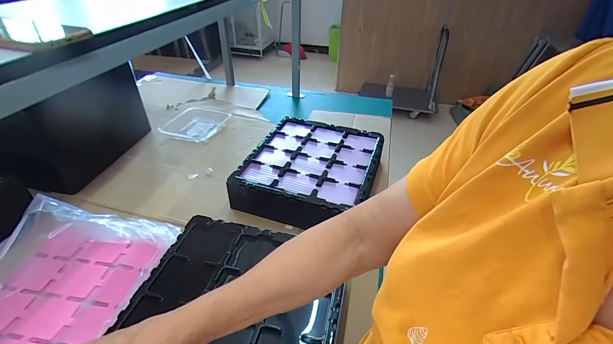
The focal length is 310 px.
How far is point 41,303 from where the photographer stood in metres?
0.601

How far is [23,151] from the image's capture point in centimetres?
74.6

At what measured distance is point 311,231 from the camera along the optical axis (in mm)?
363

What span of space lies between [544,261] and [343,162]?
0.686 metres

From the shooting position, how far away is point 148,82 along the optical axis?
1.488m

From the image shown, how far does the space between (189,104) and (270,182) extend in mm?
714

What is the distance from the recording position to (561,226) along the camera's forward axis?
148 millimetres

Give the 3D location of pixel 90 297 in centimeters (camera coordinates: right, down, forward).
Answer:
(-43.4, 25.3, 61.3)

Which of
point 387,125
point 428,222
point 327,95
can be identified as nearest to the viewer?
point 428,222

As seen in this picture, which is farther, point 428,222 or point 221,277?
point 221,277

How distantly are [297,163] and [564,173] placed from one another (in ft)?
2.249

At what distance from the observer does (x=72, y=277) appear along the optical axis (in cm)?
64.8

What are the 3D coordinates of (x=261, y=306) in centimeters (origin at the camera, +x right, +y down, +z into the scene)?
(-4.6, 14.0, 31.7)

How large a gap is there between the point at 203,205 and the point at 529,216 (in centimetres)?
78.0

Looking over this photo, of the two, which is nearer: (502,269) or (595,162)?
(595,162)

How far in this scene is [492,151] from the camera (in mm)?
223

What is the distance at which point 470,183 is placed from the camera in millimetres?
222

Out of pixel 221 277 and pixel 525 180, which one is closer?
pixel 525 180

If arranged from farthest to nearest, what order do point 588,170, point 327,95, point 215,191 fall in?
point 327,95 > point 215,191 > point 588,170

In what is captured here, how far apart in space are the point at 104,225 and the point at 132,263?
0.350 feet

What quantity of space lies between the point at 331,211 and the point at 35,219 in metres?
0.619

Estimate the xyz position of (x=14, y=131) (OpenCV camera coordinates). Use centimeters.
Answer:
(-67.7, -9.3, 70.7)

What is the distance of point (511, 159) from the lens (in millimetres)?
203
